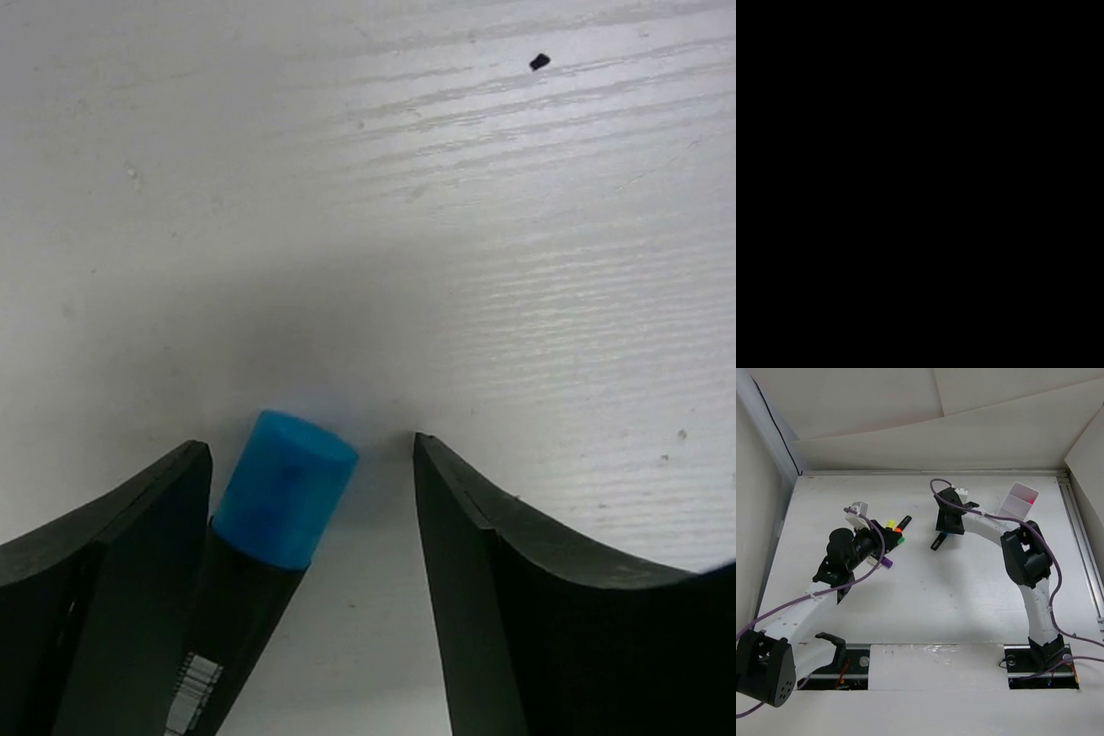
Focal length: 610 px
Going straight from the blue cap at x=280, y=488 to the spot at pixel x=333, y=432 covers 0.021 m.
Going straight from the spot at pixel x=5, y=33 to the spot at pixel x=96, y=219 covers 0.046 m.
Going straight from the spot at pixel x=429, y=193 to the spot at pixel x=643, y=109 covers 0.049 m.
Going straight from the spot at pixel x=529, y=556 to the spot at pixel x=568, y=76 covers 0.107 m.
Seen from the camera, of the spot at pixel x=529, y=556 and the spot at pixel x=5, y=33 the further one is the spot at pixel x=5, y=33.
